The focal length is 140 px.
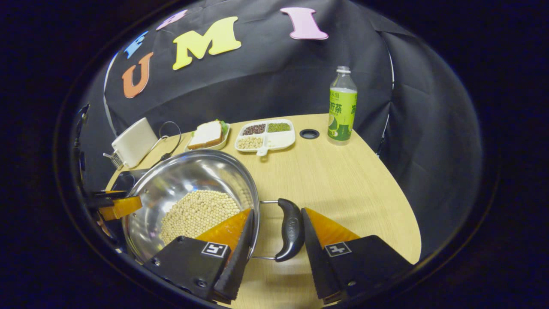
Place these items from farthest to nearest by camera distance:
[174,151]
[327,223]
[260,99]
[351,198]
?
[260,99], [174,151], [351,198], [327,223]

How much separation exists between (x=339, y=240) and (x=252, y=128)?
1.336 ft

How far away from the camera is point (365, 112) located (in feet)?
1.823

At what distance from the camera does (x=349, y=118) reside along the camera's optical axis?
10.26 inches

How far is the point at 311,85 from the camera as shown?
52.2cm

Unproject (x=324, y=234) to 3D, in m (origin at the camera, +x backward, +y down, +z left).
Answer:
(-0.086, 0.067, -0.038)

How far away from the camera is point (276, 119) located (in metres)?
0.429

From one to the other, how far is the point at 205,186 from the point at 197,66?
2.041 feet

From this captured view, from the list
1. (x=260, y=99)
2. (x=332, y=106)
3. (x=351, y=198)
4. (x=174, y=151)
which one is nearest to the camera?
(x=351, y=198)

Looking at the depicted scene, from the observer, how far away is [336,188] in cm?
22.1

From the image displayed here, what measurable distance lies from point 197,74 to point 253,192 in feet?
2.195

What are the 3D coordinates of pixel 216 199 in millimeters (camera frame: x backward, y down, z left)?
(-215, 83, 102)

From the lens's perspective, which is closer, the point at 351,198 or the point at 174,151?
the point at 351,198

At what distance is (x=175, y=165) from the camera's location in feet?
0.735

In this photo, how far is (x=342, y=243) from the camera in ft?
0.215

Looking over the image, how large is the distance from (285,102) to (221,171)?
0.496 meters

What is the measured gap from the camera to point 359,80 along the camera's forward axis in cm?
45.4

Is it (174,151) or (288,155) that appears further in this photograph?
(174,151)

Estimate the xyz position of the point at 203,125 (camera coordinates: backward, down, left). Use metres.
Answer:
(-0.439, -0.133, 0.262)

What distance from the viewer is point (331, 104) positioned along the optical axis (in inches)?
10.41

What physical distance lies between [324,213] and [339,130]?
0.208 meters

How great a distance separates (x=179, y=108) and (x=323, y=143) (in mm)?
697

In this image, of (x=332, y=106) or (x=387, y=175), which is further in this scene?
(x=332, y=106)
